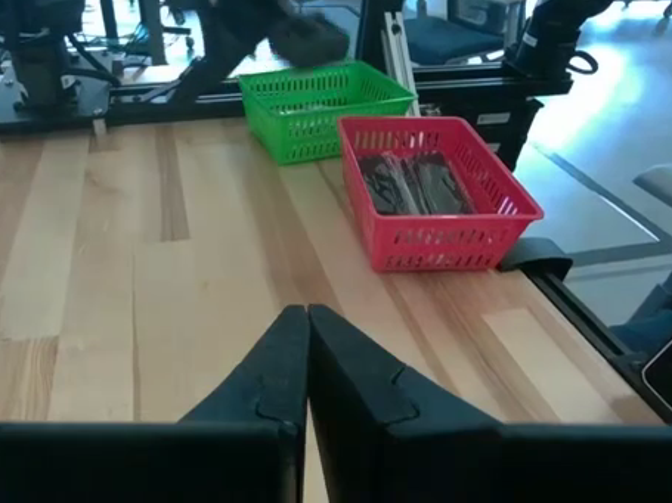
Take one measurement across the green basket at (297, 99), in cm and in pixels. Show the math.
True span ≈ 16.2 cm
Edge pixels: (249, 122), (413, 99)
Span in pixels = sqrt((413 - 249)^2 + (122 - 99)^2) = 166 px
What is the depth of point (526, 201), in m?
0.320
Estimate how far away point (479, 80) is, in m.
0.608
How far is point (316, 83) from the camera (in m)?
0.535
